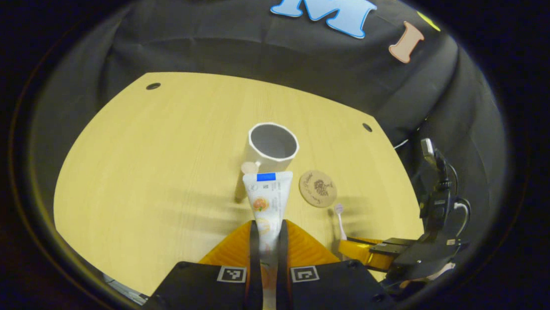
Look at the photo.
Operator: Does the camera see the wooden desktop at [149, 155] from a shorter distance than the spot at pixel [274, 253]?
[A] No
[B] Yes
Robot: [A] No
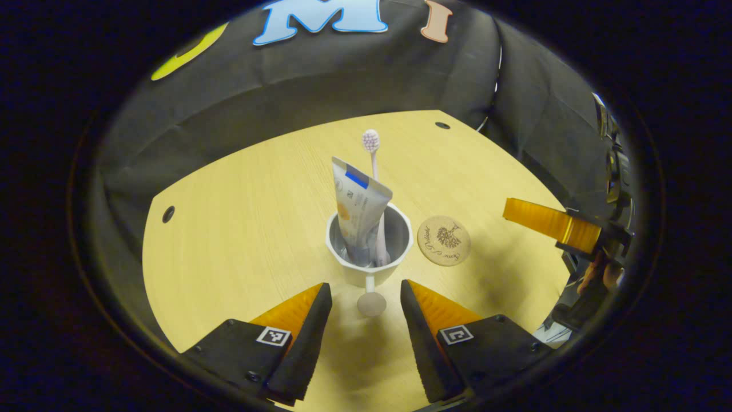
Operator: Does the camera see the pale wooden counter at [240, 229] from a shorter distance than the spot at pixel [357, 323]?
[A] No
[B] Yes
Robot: [A] No
